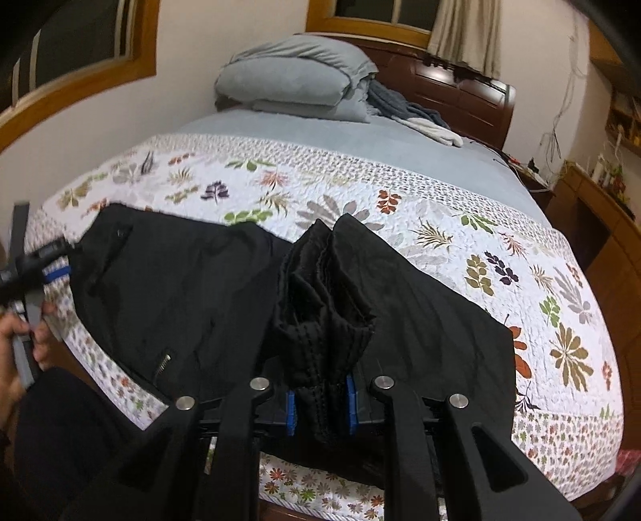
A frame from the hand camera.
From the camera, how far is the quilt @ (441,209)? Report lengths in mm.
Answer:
It's about 522 mm away.
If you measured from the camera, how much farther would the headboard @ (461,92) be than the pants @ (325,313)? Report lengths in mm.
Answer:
by 1134 mm
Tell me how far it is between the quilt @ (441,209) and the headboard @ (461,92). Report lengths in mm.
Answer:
My estimate is 1570 mm.
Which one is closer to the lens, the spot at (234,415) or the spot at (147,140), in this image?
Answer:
The spot at (234,415) is closer to the camera.
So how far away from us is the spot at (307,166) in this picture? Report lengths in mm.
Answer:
Depth: 626 mm.
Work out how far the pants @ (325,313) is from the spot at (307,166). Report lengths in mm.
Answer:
Straight line: 621 mm.
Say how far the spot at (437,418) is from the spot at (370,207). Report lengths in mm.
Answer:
It comes to 486 mm.
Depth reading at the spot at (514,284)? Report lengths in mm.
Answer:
I'd say 352 mm.
